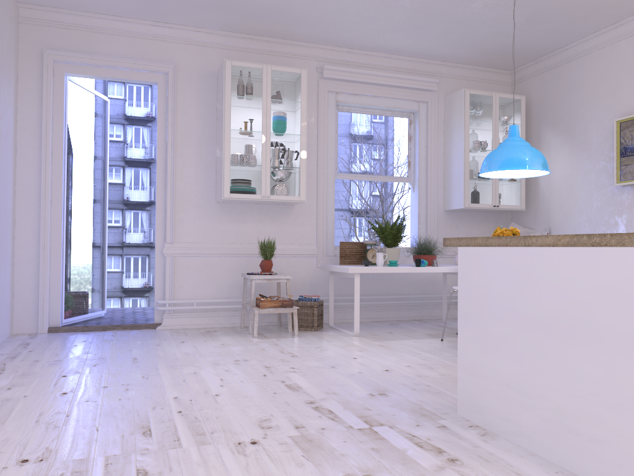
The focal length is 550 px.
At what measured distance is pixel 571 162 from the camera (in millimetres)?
5762

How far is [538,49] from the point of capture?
5869 millimetres

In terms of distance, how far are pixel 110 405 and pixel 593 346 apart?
7.18 feet

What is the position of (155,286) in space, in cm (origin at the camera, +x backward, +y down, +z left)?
(-532, 47, 156)

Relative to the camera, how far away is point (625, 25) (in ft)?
16.8

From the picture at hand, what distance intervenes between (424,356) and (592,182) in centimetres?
285

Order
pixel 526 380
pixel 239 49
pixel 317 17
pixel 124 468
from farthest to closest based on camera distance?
pixel 239 49, pixel 317 17, pixel 526 380, pixel 124 468

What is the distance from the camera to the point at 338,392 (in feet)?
9.86

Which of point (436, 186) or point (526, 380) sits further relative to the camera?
point (436, 186)

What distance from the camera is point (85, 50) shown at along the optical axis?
16.7 ft

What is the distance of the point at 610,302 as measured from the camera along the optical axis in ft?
5.91

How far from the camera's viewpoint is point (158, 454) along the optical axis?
2.08 metres

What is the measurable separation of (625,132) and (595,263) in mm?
3885

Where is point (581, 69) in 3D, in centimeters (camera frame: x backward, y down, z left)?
(-566, -173, -272)

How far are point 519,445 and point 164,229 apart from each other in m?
4.01

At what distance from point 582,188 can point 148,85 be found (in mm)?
6318

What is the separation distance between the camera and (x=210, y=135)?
17.9 feet

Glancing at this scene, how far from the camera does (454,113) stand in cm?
617

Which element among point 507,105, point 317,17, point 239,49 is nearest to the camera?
point 317,17

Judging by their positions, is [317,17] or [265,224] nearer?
[317,17]

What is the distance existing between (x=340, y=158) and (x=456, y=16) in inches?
73.2

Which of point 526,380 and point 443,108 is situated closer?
point 526,380

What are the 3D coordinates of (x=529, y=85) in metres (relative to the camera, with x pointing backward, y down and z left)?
(-6.38, -1.77, -2.47)
